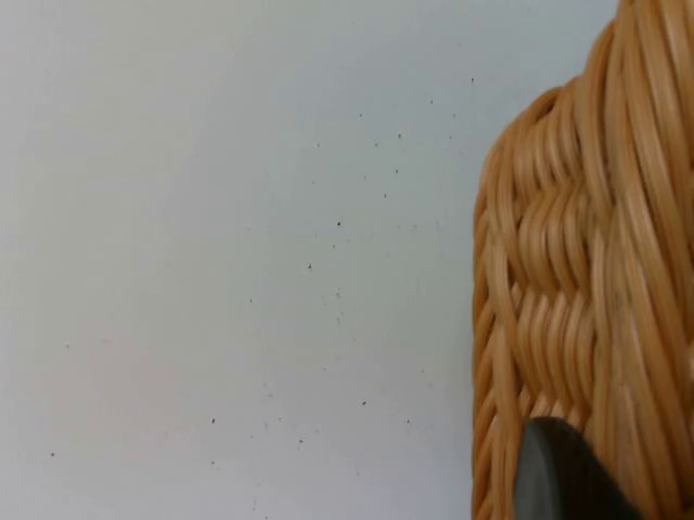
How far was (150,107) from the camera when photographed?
0.784ft

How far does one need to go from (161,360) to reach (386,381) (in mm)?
90

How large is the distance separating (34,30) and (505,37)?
20.6 centimetres

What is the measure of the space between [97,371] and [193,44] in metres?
0.123

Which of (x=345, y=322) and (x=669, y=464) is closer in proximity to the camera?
(x=669, y=464)

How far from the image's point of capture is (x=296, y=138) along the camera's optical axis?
0.862 ft

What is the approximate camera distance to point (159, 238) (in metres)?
0.236

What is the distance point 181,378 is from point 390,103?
0.469ft

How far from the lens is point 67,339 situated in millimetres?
219

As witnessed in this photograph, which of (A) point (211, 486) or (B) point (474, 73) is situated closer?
(A) point (211, 486)

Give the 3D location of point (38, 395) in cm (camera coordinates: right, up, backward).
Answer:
(-9.9, -4.0, -21.4)

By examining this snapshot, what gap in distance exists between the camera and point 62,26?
227 mm

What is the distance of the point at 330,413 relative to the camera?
257 millimetres

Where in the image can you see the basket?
(586, 272)

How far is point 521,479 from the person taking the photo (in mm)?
117

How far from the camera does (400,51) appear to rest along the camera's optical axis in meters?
0.293

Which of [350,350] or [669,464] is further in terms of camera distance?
[350,350]

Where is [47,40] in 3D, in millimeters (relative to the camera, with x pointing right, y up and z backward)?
(-101, 77, -224)
